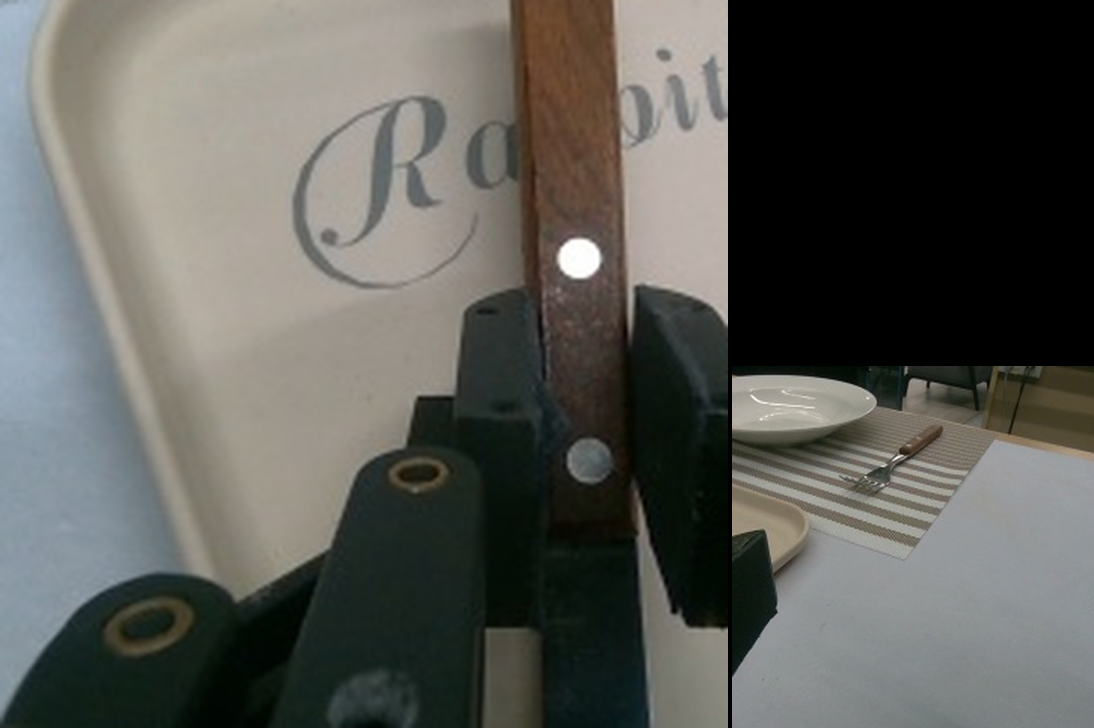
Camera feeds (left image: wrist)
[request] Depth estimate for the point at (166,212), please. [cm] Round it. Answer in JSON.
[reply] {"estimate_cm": 12}
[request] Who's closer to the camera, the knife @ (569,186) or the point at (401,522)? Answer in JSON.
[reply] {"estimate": "point at (401,522)"}
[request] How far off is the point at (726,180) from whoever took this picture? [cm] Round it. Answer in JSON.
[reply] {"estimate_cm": 13}
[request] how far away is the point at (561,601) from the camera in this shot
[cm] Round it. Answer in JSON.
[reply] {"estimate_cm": 9}
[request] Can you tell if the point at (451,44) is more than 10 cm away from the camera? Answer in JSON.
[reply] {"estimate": true}
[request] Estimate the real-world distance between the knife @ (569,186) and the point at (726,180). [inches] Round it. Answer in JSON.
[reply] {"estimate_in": 2}
